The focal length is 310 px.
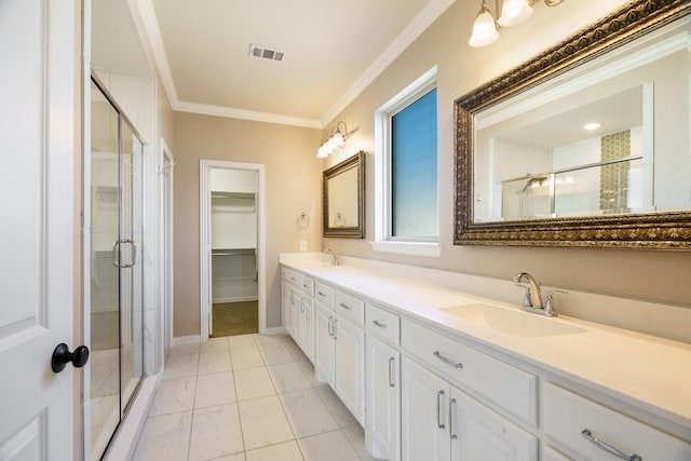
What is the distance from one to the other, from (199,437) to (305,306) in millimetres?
1240

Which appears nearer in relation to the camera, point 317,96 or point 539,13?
point 539,13

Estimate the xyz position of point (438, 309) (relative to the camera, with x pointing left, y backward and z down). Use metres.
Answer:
(-0.42, -1.43, 0.36)

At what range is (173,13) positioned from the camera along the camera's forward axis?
6.85 ft

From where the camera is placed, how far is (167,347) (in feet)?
10.4

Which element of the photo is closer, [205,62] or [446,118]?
[446,118]

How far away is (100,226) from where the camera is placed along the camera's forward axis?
1.85 meters

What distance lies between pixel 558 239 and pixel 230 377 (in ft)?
8.63

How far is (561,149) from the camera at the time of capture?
1.31 m

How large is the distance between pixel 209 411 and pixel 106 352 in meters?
0.78

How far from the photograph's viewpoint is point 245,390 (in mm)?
2469

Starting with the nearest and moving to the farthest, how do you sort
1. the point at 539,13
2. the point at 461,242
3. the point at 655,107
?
the point at 655,107 → the point at 539,13 → the point at 461,242

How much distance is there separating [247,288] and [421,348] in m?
4.80

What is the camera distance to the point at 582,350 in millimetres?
918

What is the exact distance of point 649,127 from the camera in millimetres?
1050

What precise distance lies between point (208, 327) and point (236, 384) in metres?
1.27

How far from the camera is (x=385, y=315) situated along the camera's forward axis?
1579 millimetres

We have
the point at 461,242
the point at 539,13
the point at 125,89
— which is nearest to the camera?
the point at 539,13

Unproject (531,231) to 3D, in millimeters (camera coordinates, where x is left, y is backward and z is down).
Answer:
(-840, -1416, 5)

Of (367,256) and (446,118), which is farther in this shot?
(367,256)

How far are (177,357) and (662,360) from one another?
11.5ft

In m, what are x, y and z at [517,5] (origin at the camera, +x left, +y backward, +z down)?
(-0.67, -1.22, -0.87)

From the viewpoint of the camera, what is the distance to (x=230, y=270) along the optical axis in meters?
5.51
